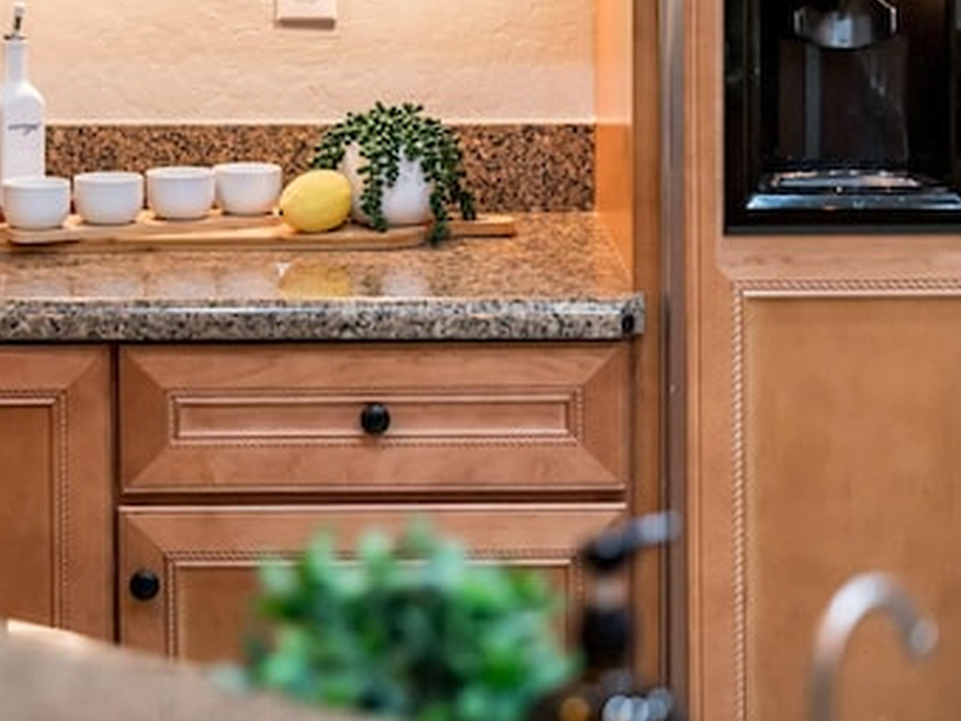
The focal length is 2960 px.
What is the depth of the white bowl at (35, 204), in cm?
356.2
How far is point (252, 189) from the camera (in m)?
3.69
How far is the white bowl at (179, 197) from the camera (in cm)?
366.6
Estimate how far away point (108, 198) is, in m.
3.63
